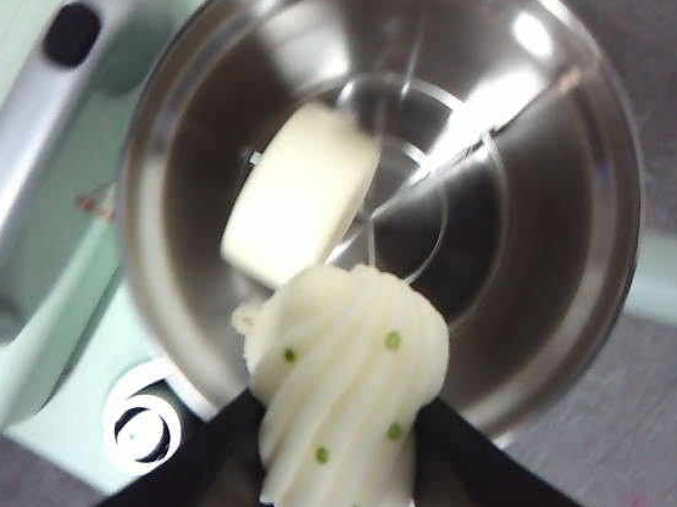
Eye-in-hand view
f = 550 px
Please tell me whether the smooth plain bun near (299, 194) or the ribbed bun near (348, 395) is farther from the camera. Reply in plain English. the smooth plain bun
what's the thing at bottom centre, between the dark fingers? It's a cream-coloured bun-shaped item with swirled ridges.
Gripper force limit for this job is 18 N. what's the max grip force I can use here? The grip force limit is 18 N.
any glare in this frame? Yes, bright glare on the shiny metal.
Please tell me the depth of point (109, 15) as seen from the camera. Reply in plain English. About 18 cm.
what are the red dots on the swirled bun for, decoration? The dots are green, not red.
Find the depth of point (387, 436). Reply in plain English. Approximately 10 cm.
